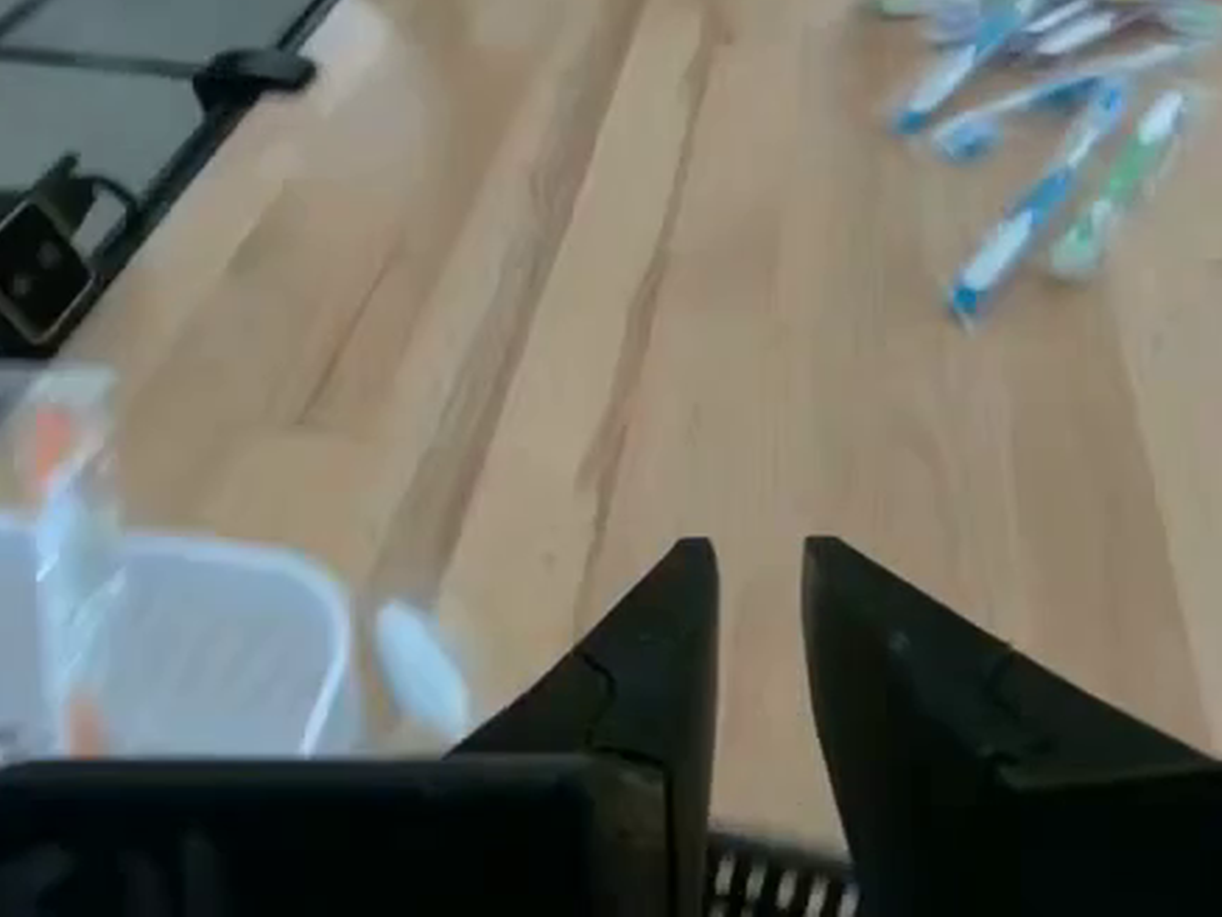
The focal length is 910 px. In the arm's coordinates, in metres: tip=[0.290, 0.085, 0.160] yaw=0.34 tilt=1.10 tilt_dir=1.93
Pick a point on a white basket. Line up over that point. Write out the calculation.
White basket: pixel (230, 624)
Spot straight below the gripper: (735, 860)
Offset right in the image ~ -0.121 m
Offset up in the image ~ 0.049 m
Image right, in the arm's axes = (cos(yaw), sin(yaw)) = (cos(0.34), sin(0.34)) = (0.943, 0.333)
Image up, in the arm's axes = (-sin(yaw), cos(yaw)) = (-0.333, 0.943)
Move = offset right * image right + offset up * image up = -0.121 * (0.943, 0.333) + 0.049 * (-0.333, 0.943) = (-0.130, 0.006) m
Goal = tip + move = (0.290, 0.085) + (-0.130, 0.006) = (0.160, 0.091) m
Distance to move = sqrt((-0.130)**2 + 0.006**2) = 0.130 m
Lined up already (within 0.02 m)? 0.130 >= 0.02, so no
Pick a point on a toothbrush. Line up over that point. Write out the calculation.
Toothbrush: pixel (988, 269)
Spot straight below the gripper: (735, 860)
Offset right in the image ~ 0.120 m
Offset up in the image ~ 0.245 m
Image right, in the arm's axes = (cos(yaw), sin(yaw)) = (cos(0.34), sin(0.34)) = (0.943, 0.333)
Image up, in the arm's axes = (-sin(yaw), cos(yaw)) = (-0.333, 0.943)
Move = offset right * image right + offset up * image up = 0.120 * (0.943, 0.333) + 0.245 * (-0.333, 0.943) = (0.032, 0.271) m
Goal = tip + move = (0.290, 0.085) + (0.032, 0.271) = (0.322, 0.356) m
Distance to move = sqrt(0.032**2 + 0.271**2) = 0.273 m
Lined up already (within 0.02 m)? 0.273 >= 0.02, so no
